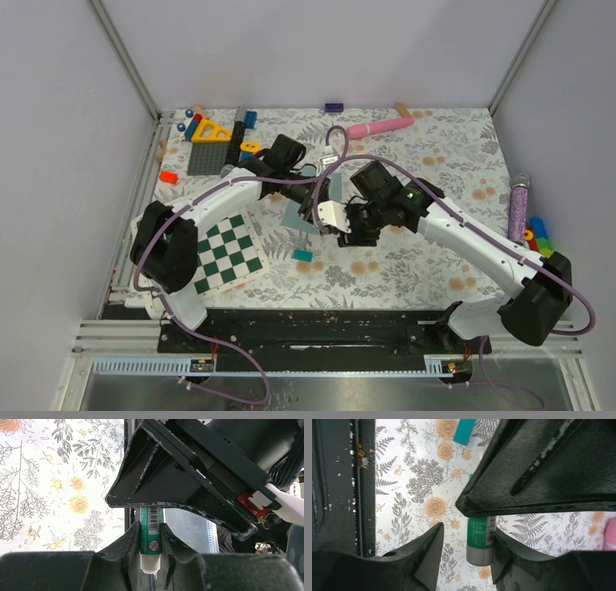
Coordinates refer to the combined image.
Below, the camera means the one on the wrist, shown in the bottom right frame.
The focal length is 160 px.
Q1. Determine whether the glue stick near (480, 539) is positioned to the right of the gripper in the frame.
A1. Yes

